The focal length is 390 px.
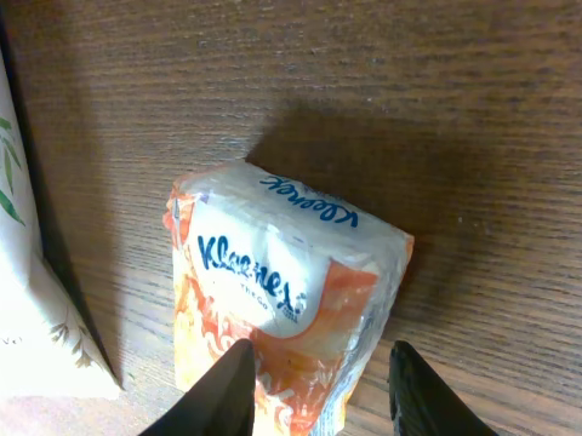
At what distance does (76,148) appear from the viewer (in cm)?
15.0

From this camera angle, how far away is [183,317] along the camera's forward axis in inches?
4.50

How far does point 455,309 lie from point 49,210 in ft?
0.567

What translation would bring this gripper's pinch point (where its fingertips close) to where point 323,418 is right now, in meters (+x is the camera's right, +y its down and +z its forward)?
(0.001, 0.015, 0.002)

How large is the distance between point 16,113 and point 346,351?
0.526ft

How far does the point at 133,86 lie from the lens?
12.0 centimetres

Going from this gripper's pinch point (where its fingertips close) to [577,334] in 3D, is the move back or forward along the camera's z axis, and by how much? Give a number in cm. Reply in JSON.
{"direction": "back", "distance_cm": 1.8}

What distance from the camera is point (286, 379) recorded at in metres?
0.094

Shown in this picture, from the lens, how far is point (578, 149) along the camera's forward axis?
6.5 centimetres

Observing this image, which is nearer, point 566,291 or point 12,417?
point 566,291

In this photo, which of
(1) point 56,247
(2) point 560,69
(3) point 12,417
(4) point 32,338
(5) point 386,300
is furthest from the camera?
(3) point 12,417

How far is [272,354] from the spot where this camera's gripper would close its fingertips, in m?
0.011

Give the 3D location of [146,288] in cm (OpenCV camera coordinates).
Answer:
(-5.8, 2.9, 16.3)

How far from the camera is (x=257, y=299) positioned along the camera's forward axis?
92mm

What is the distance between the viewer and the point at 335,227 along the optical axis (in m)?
0.085

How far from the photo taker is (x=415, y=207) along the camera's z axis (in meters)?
0.086

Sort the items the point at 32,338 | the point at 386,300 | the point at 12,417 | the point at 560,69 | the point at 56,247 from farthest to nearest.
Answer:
the point at 12,417, the point at 56,247, the point at 32,338, the point at 386,300, the point at 560,69

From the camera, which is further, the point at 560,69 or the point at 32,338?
the point at 32,338

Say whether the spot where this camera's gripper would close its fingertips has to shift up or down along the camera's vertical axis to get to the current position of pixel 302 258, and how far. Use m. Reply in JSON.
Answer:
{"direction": "up", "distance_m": 0.026}

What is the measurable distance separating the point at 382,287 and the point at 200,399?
40 millimetres

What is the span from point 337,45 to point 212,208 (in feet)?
0.154

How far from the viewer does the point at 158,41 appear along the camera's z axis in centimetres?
10.9

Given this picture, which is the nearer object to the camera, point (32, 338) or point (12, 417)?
point (32, 338)

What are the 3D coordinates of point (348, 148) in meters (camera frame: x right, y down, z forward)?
(0.013, -0.016, 0.090)

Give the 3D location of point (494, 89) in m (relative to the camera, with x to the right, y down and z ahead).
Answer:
(0.037, -0.024, 0.069)

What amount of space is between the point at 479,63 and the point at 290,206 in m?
0.048

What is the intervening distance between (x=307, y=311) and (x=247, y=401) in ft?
0.082
